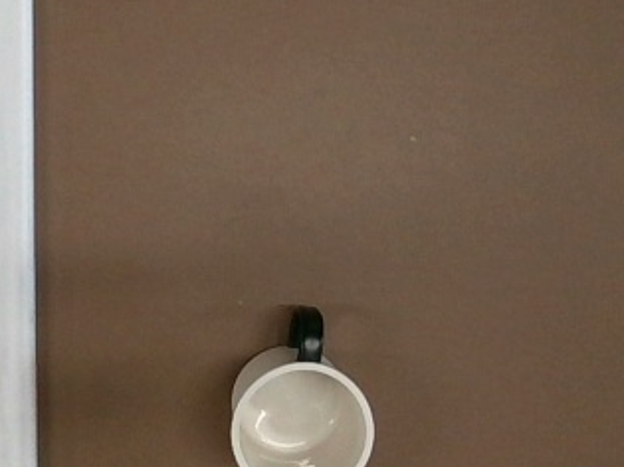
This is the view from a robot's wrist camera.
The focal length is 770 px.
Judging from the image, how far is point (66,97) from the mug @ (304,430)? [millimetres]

309 millimetres.

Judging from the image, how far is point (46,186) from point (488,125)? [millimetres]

332 millimetres.

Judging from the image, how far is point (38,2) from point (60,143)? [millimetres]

104 millimetres.

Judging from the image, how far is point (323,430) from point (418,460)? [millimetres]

81 millimetres.

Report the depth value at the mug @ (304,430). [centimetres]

58.7 centimetres.

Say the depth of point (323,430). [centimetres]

58.6 centimetres.

